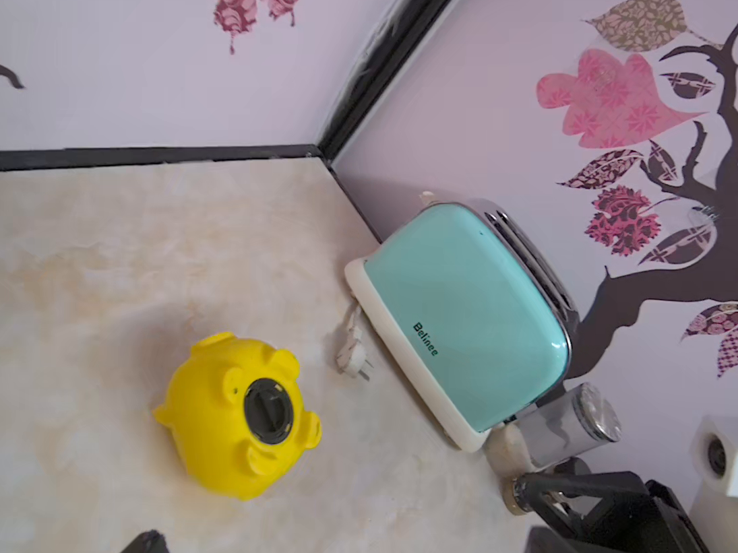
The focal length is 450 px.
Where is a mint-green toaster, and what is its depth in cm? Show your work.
Position in the image: (464, 300)
Edge pixels: (406, 223), (534, 401)
Size in the image = √((534 − 406)² + (401 − 223)²) = 219 px
Physical size ≈ 25.1 cm
Distance from the camera = focal length × physical size / size in the image = 450 × 25.1 / 219 = 51.6 cm
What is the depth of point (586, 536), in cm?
30.5
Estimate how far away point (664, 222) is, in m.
0.588
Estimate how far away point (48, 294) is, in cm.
37.9
